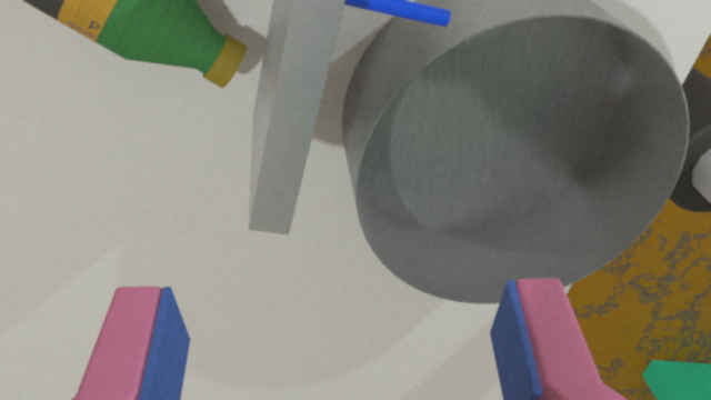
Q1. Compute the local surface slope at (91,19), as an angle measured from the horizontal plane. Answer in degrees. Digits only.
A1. 18

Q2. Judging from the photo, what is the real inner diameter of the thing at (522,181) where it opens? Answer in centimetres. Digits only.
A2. 20.6

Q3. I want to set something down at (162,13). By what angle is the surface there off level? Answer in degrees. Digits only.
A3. 38

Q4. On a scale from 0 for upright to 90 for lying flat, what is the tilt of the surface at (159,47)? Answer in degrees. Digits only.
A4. 64

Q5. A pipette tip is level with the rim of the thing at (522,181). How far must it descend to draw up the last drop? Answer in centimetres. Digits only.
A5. 8.1

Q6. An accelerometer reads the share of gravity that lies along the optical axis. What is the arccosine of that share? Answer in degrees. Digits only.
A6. 35

